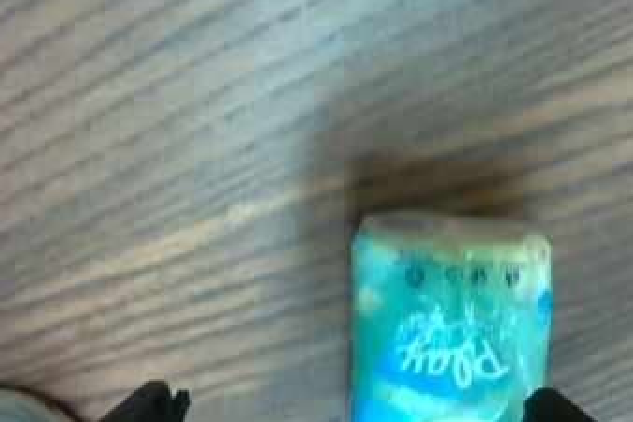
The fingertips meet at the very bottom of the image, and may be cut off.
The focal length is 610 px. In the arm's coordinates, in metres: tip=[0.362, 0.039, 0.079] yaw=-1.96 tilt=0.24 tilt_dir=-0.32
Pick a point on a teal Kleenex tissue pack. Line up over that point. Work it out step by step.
Teal Kleenex tissue pack: at (450, 359)
Going straight down, the gripper lands at: (372, 298)
Error right in the picture ~ 0.018 m
Error up in the picture ~ -0.013 m
Picture right, in the arm's axes = (cos(yaw), sin(yaw)) = (cos(-1.96), sin(-1.96)) = (-0.379, -0.925)
Picture up, in the arm's axes = (-sin(yaw), cos(yaw)) = (0.925, -0.379)
Move = error right * picture right + error up * picture up = 0.018 * (-0.379, -0.925) + (-0.013) * (0.925, -0.379) = (-0.019, -0.012) m
Target = tip + move = (0.362, 0.039) + (-0.019, -0.012) = (0.343, 0.027) m
Length of the move = sqrt((-0.019)**2 + (-0.012)**2) = 0.022 m
Lined up already (within 0.02 m)? 0.022 >= 0.02, so no
